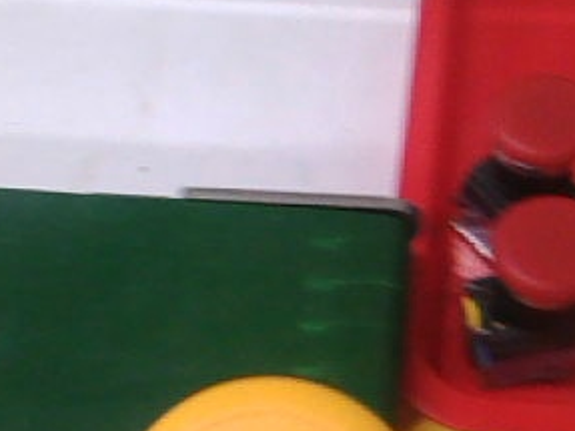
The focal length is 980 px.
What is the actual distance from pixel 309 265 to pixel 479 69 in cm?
17.2

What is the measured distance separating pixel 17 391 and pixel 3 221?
6.2cm

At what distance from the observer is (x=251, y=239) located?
31.8 cm

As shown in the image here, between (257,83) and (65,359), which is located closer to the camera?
(65,359)

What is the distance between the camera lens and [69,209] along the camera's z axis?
32.7 centimetres

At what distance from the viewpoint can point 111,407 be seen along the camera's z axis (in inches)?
11.39

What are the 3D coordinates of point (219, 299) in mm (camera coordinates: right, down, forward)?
(-21, 26, 307)

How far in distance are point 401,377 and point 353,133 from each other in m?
0.155

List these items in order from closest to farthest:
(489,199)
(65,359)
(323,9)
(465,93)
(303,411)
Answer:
(303,411) < (65,359) < (489,199) < (465,93) < (323,9)

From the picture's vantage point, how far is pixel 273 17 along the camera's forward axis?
46.5 centimetres

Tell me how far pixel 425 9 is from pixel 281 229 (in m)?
0.152

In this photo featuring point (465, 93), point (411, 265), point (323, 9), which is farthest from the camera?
point (323, 9)

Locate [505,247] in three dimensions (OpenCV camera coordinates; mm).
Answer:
(67, 10, 305)

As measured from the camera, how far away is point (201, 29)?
1.518 feet

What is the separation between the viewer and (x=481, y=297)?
13.08 inches

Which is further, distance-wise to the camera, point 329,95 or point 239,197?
point 329,95

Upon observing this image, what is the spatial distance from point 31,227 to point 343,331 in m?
0.109

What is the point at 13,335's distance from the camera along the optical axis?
0.303 m

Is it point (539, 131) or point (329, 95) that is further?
point (329, 95)

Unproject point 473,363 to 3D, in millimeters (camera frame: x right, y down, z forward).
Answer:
(67, 53, 352)

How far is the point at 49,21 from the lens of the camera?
0.469 metres

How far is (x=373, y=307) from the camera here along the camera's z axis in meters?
0.304

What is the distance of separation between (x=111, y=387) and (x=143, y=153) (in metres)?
0.154
